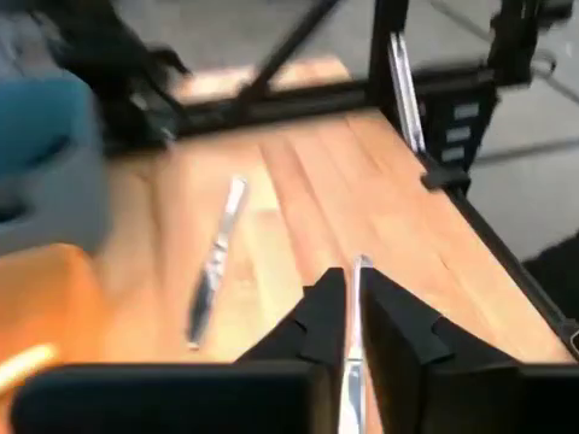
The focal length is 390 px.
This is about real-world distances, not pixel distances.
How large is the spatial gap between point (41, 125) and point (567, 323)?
1.775 ft

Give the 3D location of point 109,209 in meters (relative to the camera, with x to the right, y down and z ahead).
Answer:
(-0.188, -0.008, 0.423)

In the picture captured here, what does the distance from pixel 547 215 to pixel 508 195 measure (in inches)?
6.58

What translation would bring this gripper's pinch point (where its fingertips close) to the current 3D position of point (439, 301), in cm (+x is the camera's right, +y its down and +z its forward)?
(12.1, 5.8, 24.2)

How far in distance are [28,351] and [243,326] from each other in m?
0.170

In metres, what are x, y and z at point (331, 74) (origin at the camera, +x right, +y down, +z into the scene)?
(0.066, -0.223, 0.607)

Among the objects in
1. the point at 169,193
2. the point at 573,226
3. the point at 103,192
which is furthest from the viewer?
the point at 573,226

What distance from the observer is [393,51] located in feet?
1.659

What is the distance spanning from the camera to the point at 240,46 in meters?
2.421

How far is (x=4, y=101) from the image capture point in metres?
0.405

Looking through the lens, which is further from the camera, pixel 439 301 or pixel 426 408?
pixel 439 301

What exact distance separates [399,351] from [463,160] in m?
0.698

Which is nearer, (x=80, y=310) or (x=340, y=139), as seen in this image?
(x=80, y=310)

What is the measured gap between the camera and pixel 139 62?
0.470 metres

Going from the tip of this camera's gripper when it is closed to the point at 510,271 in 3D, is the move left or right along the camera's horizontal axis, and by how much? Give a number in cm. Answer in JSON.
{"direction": "right", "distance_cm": 20.1}

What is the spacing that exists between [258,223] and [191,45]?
7.671 feet

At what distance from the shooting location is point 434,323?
6.9 centimetres

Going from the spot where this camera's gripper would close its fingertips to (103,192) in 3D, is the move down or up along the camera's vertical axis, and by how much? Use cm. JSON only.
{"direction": "up", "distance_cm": 4.5}

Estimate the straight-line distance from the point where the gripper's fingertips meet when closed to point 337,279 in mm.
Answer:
17

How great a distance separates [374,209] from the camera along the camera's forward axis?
1.426ft

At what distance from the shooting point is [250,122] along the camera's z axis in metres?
0.540

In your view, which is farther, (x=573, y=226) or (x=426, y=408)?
(x=573, y=226)

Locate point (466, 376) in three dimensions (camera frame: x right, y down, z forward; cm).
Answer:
(2.0, 1.8, 4.3)

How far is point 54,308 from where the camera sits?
0.360m

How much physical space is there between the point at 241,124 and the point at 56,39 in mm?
221

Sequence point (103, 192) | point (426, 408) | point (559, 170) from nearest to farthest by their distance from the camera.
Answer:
point (426, 408)
point (103, 192)
point (559, 170)

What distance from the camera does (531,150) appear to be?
5.963 ft
